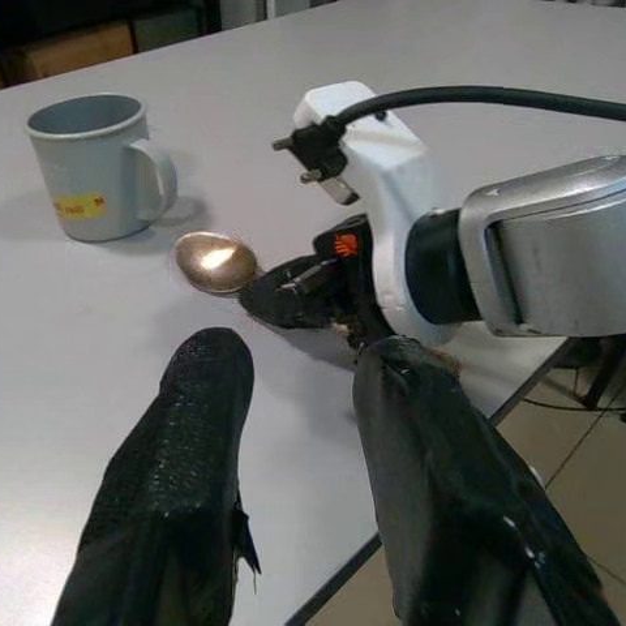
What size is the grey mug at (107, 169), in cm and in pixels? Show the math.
Real span ≈ 10.8 cm
Edges: (82, 96), (130, 235)
Apparent span = √((130 - 82)² + (235 - 96)²) = 147 px
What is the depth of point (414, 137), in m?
0.219
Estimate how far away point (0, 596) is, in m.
0.199
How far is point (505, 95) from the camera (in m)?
0.184
